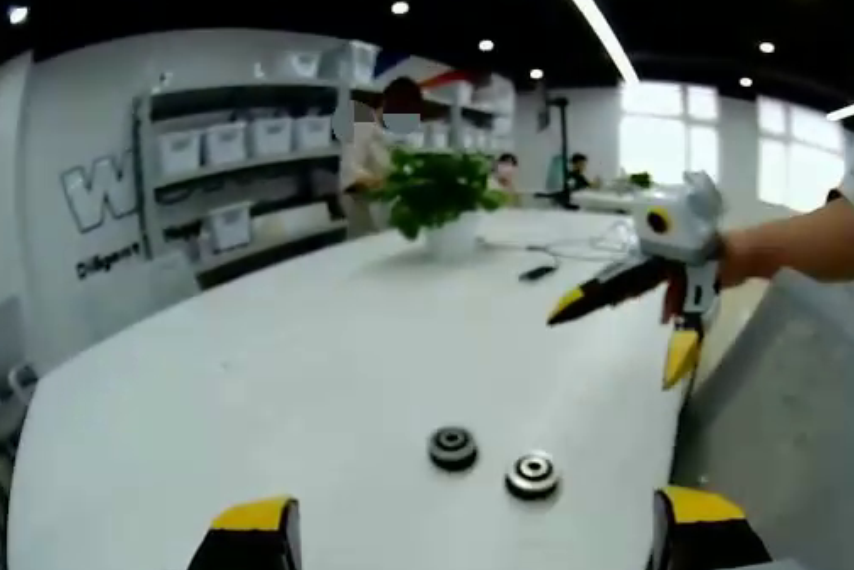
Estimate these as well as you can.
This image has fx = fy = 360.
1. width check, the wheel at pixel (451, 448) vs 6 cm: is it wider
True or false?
false
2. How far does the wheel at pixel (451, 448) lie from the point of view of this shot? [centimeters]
approximately 29.2 cm
